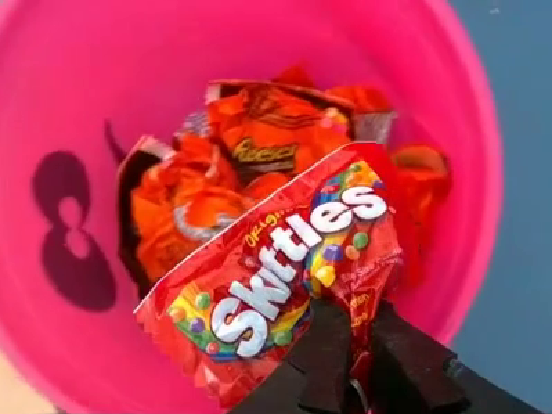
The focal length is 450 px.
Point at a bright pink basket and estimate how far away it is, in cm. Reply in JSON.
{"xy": [90, 71], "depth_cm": 14.7}
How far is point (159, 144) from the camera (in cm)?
15.5
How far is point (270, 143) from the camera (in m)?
0.178
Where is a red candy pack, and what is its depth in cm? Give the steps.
Position in the image: (311, 248)
Opposite edges: (185, 372), (401, 209)
Apparent size = √((401 - 185)² + (372 - 209)²) = 271 px
Real size ≈ 6.5 cm
Distance = focal length · real size / apparent size = 450 · 6.5 / 271 = 10.8 cm
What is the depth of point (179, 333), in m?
0.108
